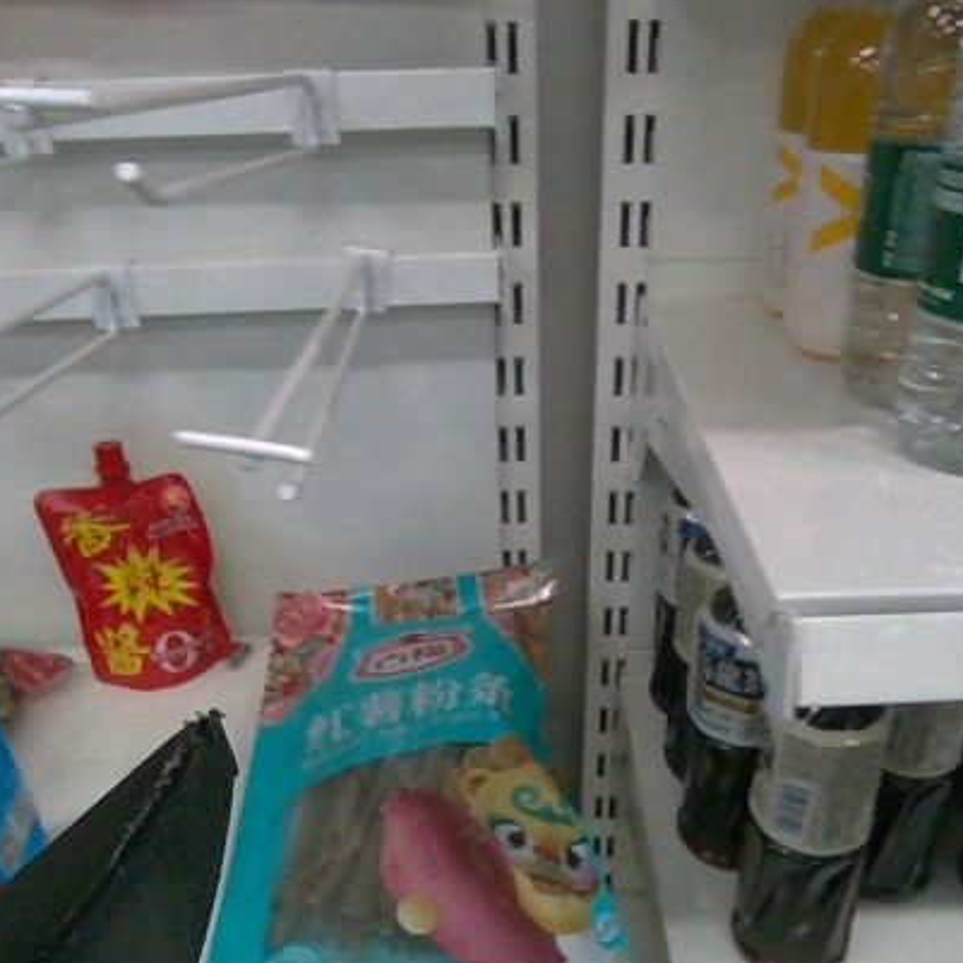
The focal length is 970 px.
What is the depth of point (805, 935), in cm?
50.0
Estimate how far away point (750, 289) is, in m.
0.607
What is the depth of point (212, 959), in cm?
44.7
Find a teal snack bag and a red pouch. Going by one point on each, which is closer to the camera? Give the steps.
Teal snack bag: at (445, 882), depth ≈ 45.3 cm
Red pouch: at (133, 577), depth ≈ 62.0 cm
Comparison: 45.3 < 62.0
Closer: teal snack bag
